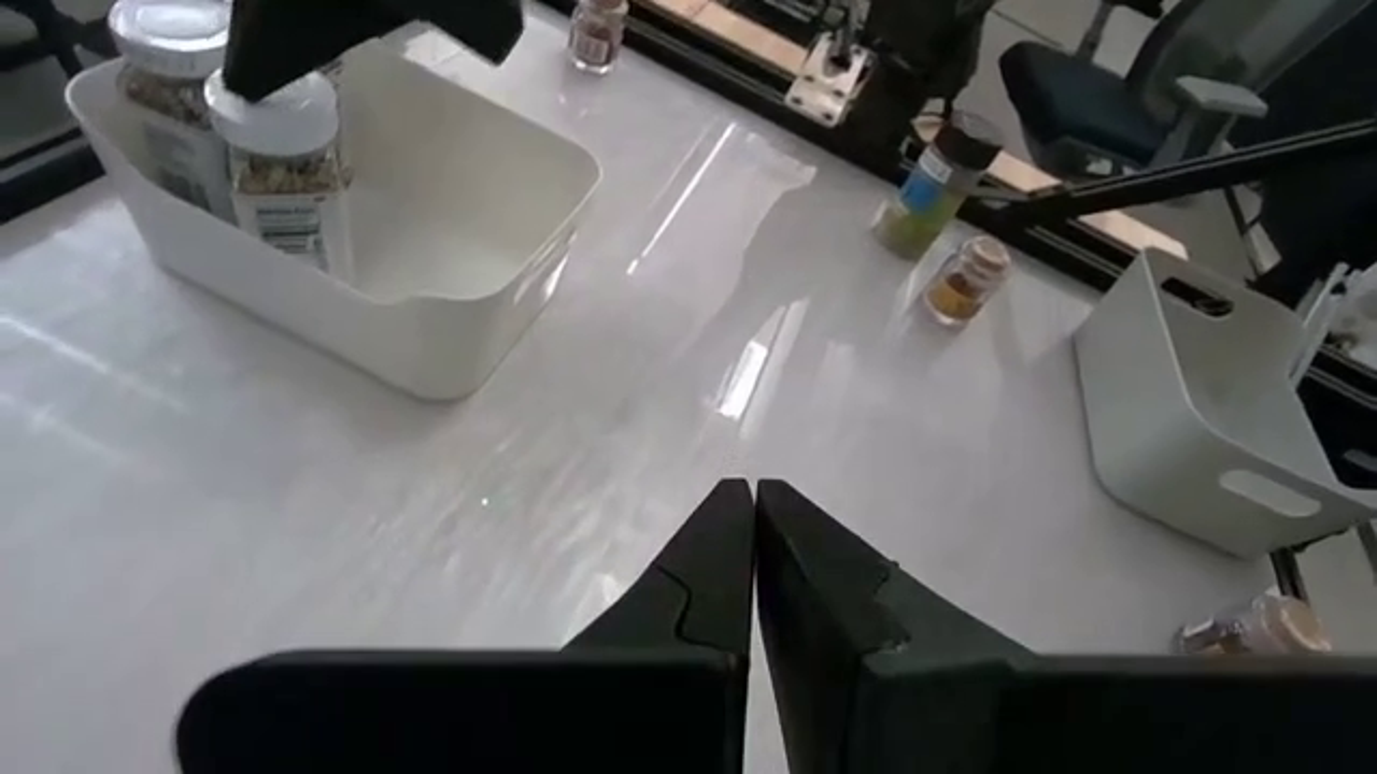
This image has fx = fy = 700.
**Question:** If one person said the cap at column 969, row 140 is left of the white-capped spice jar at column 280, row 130 and another said the white-capped spice jar is left of the cap at column 969, row 140, which claim would be right, the first claim or the second claim?
**Answer:** The second claim.

**Question:** An instruction says 'move ___ from the white-capped spice jar to reach the cap at column 969, row 140' in the camera's view. Which word would make it wrong, right or left?
**Answer:** Left.

**Question:** Laying a cloth over one half of the frame, right or left, which half leaves the part of the white tray at column 470, row 192 covered?
**Answer:** Left.

